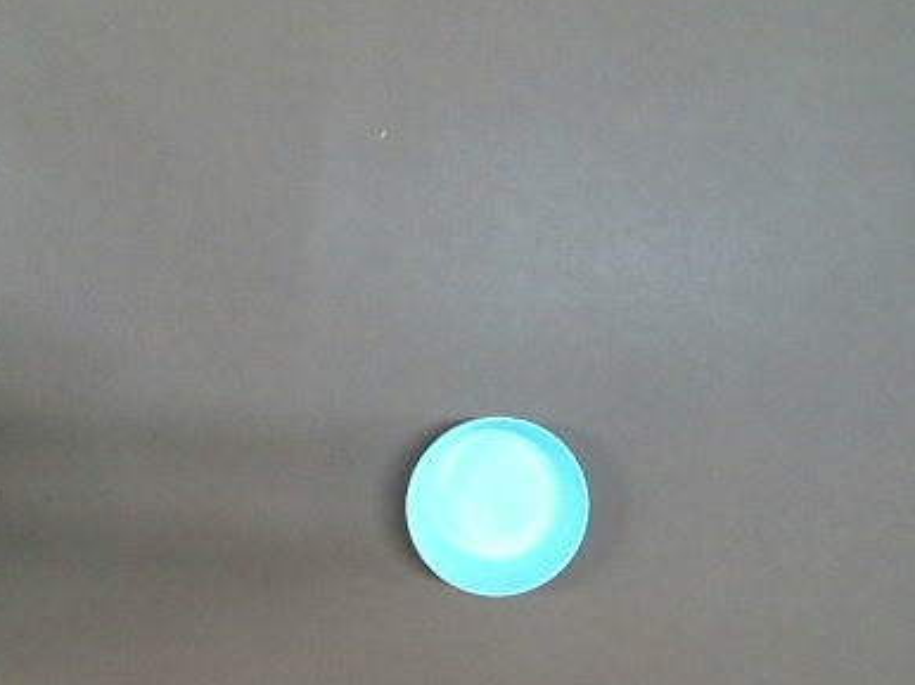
[request] What depth does the camera see the blue bowl at?
[reply] Close to 0.632 m.
[request] For my lab report, what is the width of the blue bowl?
[reply] About 0.123 m across.
